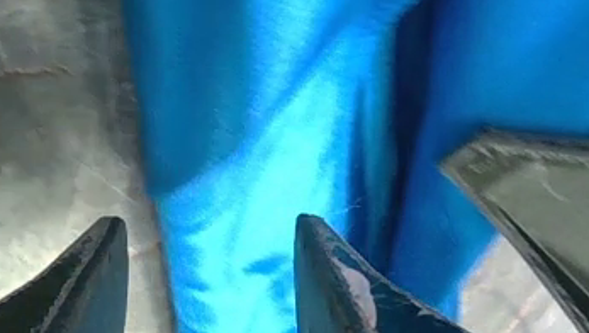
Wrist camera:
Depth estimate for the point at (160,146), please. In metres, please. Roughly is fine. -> 0.15 metres from the camera.
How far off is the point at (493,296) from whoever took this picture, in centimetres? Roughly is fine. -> 41 centimetres, roughly.
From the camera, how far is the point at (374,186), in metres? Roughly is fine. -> Estimated at 0.20 metres.
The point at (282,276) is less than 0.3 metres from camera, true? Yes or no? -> yes
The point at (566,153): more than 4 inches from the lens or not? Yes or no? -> yes
